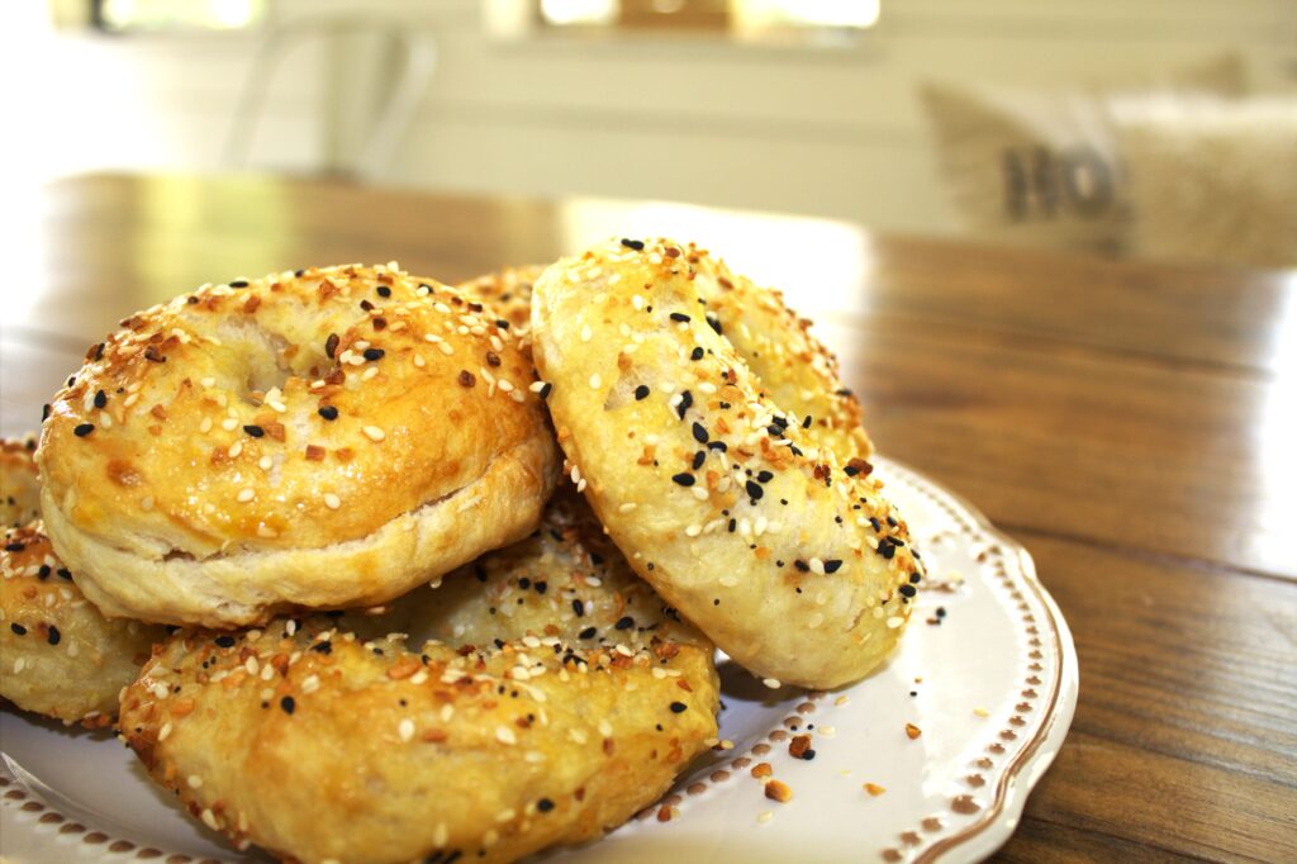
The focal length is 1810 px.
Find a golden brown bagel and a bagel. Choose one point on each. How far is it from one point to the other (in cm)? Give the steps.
Golden brown bagel: pixel (290, 449), depth: about 33.2 cm
Bagel: pixel (436, 710), depth: about 31.2 cm
Offset across the image: about 5.3 cm
Depth offset = 33.2 - 31.2 = 2.0 cm
Total distance = sqrt(offset across the image^2 + depth offset^2) = sqrt(5.3^2 + 2.0^2) = 5.7 cm
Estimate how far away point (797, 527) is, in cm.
34.5
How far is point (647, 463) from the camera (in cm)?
33.7
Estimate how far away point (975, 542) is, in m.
0.410
